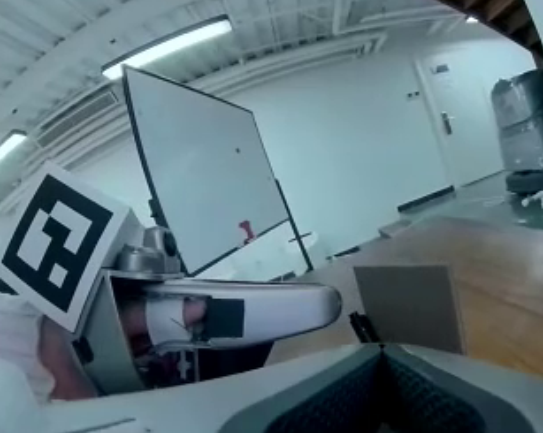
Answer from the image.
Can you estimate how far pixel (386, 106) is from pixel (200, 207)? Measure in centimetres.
~282.4 centimetres
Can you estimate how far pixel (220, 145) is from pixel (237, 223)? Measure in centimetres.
~44.4 centimetres
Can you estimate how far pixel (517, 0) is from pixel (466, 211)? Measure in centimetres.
~202.5 centimetres
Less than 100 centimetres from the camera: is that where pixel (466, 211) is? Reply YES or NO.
NO
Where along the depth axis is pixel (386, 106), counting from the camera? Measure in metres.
~3.030 metres
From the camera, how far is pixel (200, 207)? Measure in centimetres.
~124.4 centimetres
